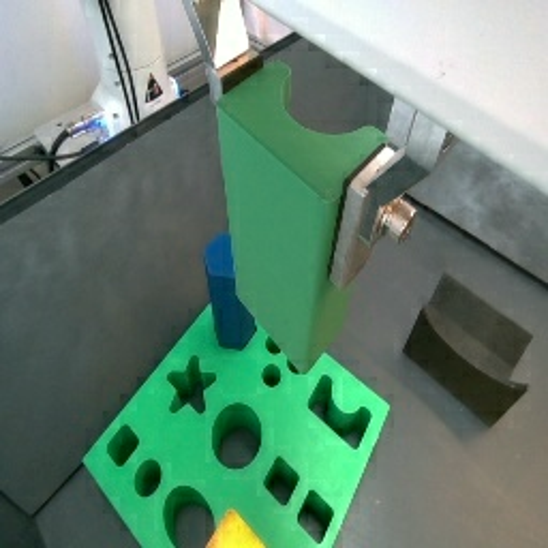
Operator: Distance of the surface at <101, 161> from the lens? A rough figure will do.
Robot: 393 mm
Operator: Give me the depth of the surface at <480, 435>. A rough figure will do.
Robot: 398 mm
Operator: nearer the camera? the surface at <67, 180> or the surface at <501, 75>
Robot: the surface at <501, 75>
Operator: Looking at this photo, is the surface at <31, 212> farther from the camera than the surface at <461, 22>?
Robot: yes
Operator: How far is the surface at <67, 180> located from the surface at <480, 435>? A rough figure will do.
Robot: 530 mm
Operator: What's the depth to the surface at <375, 172>? A rough figure will do.
Robot: 110 mm
